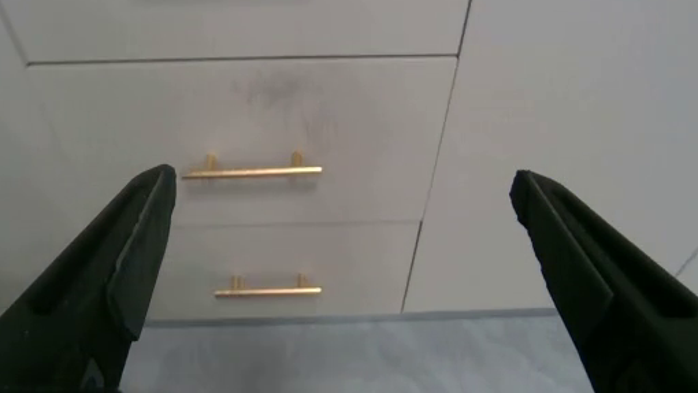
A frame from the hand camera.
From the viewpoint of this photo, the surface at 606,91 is 47.2 cm away.
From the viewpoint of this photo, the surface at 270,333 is 78.7 cm away.
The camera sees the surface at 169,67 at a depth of 40.3 cm.
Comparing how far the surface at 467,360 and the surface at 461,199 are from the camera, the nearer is the surface at 461,199.
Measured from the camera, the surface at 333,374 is 74.2 cm away.
